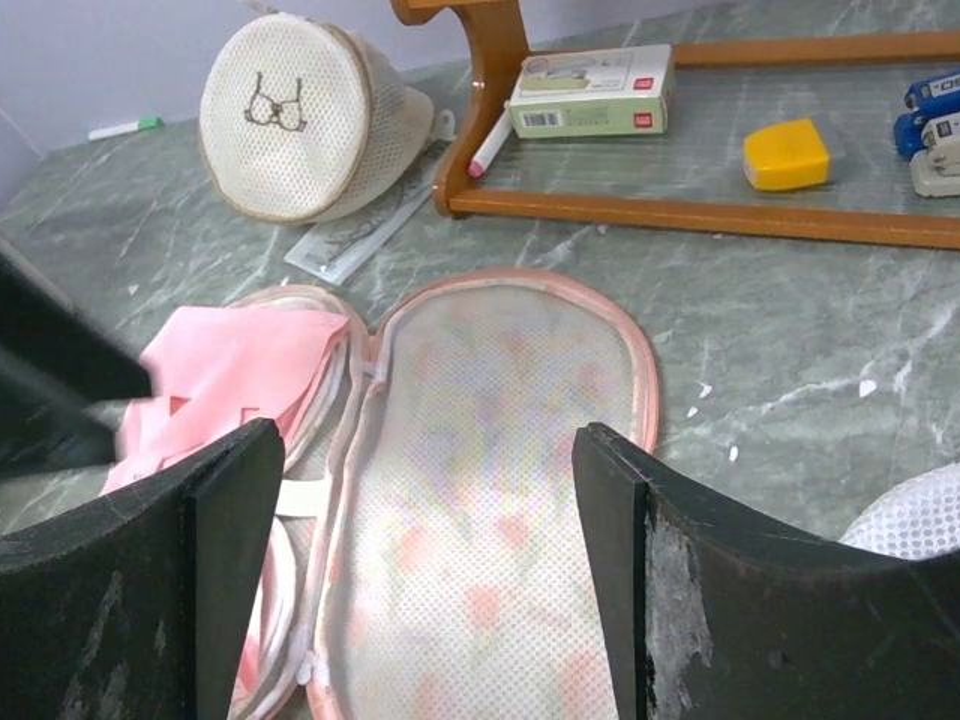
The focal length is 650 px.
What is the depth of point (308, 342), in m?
0.43
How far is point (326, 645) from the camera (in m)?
0.34
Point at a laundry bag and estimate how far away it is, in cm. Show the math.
Position in the image: (314, 116)
Endpoints: (223, 49), (376, 196)
Apparent size = √((376 − 223)² + (196 − 49)²) = 212 px
Actual size ≈ 16.6 cm
Depth = focal length × actual size / apparent size = 650 × 16.6 / 212 = 50.9 cm
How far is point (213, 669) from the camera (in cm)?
10.6
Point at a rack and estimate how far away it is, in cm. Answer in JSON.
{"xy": [494, 44], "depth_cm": 50.5}
